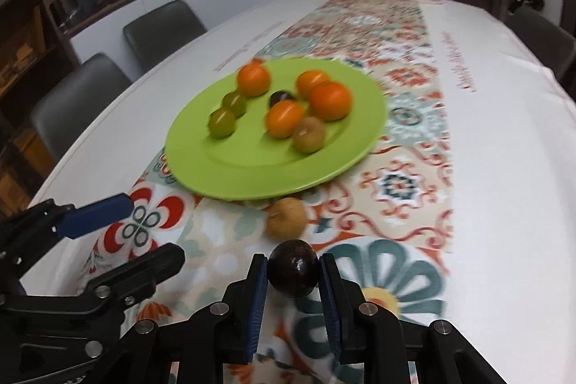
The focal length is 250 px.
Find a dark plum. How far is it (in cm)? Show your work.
Position in the image: (292, 267)
Endpoints: (292, 239), (294, 298)
Size in pixels = sqrt((294 - 292)**2 + (298 - 239)**2) = 59 px
Actual size ~ 2.8 cm
Distance from the camera = focal length * actual size / size in pixels = 250 * 2.8 / 59 = 11.9 cm
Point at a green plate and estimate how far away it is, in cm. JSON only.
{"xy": [228, 173], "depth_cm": 19.5}
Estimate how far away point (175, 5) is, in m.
0.83
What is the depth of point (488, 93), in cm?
23.5
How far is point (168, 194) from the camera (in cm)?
21.3
